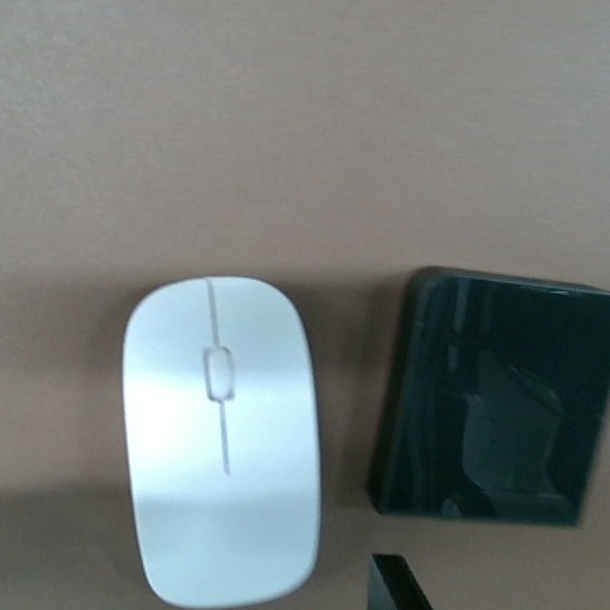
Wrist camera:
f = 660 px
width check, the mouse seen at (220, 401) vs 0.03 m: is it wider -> yep
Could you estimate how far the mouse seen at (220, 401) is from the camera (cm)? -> 20.0
